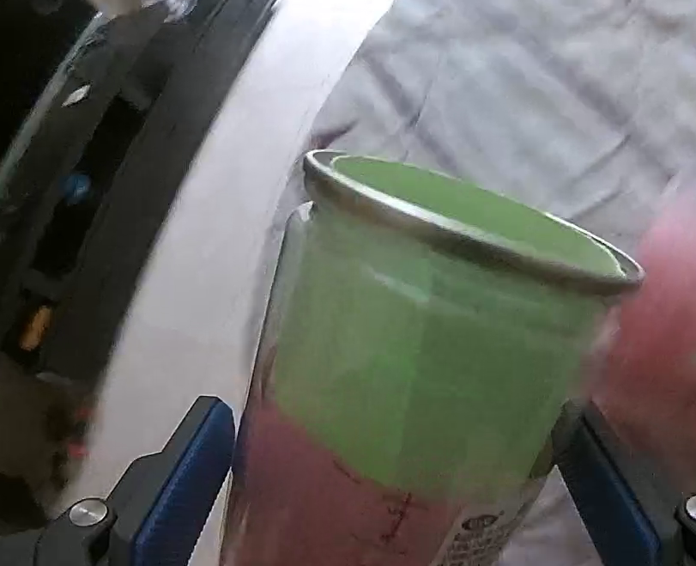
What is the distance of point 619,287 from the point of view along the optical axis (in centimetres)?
7.6

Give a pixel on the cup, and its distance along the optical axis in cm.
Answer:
(402,421), 7.7 cm

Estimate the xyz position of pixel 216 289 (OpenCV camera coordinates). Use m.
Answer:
(-0.325, 0.016, 1.286)

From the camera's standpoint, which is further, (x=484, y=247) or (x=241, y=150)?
(x=241, y=150)

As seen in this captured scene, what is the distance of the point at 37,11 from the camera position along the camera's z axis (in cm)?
119.6

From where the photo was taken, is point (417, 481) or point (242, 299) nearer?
point (417, 481)

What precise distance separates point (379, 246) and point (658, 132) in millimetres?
162

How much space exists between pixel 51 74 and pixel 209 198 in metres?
0.631

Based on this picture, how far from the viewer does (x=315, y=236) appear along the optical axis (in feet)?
0.276

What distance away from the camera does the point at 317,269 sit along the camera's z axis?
3.27 inches

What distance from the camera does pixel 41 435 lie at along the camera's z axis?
52.67 inches

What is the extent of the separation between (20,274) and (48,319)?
0.448ft

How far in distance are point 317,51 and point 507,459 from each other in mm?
1609

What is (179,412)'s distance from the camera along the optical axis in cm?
118.9

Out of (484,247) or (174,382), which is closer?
(484,247)

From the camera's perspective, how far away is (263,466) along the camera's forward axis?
9.3 cm

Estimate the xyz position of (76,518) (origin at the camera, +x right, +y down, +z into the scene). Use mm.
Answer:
(-44, 37, 71)

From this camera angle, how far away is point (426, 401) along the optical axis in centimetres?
7.6
